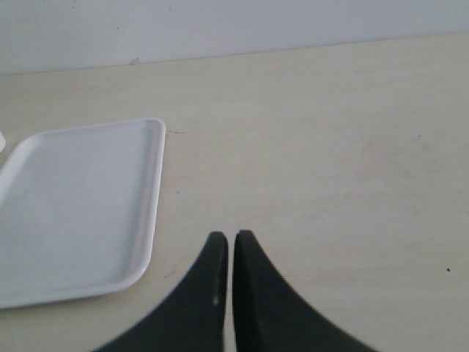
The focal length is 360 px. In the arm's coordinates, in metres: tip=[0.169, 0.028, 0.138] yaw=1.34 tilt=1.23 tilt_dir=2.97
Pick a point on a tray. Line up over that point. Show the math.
Tray: at (74, 206)
Spot straight below the gripper: below the image
Error right in the image: about -0.189 m
Error up in the image: about 0.194 m
Image right, in the arm's axes = (cos(yaw), sin(yaw)) = (cos(1.34), sin(1.34)) = (0.229, 0.973)
Image up, in the arm's axes = (-sin(yaw), cos(yaw)) = (-0.973, 0.229)
Move = error right * image right + error up * image up = -0.189 * (0.229, 0.973) + 0.194 * (-0.973, 0.229) = (-0.232, -0.139) m
Goal = tip + move = (0.169, 0.028) + (-0.232, -0.139) = (-0.063, -0.111) m
Distance to move = sqrt((-0.232)^2 + (-0.139)^2) = 0.270 m
Already lined up (within 0.02 m)? 0.270 >= 0.02, so no
